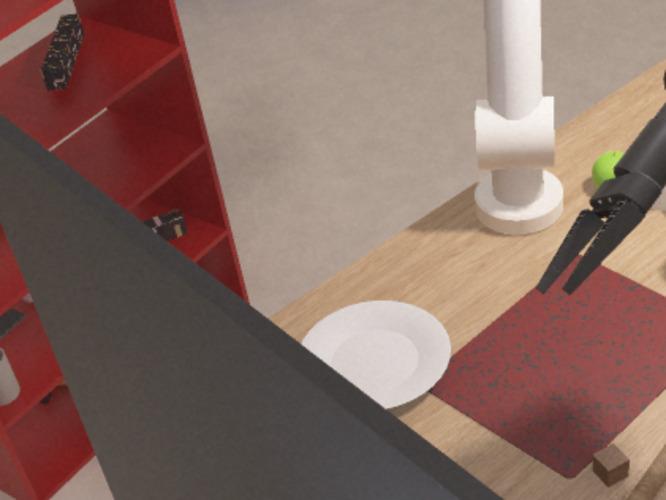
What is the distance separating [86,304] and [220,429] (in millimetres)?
239

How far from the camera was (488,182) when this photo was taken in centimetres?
185.0

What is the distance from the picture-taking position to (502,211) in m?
1.793

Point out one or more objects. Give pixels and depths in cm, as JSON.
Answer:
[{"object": "block", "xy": [611, 465], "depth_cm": 141.2}, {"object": "plate", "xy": [383, 348], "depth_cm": 164.9}]

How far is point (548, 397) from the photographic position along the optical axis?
1545 millimetres

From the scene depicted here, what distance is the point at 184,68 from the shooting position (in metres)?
2.459

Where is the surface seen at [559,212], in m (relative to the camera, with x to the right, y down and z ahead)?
(0.336, -0.056, 1.808)

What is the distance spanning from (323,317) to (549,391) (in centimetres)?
34.8

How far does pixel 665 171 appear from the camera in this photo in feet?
4.299

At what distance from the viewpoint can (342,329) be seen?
5.512 ft

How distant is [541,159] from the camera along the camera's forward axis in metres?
1.725

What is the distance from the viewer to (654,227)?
1.773 m

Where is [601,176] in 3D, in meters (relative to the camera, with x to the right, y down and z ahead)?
(0.401, -0.110, 1.813)
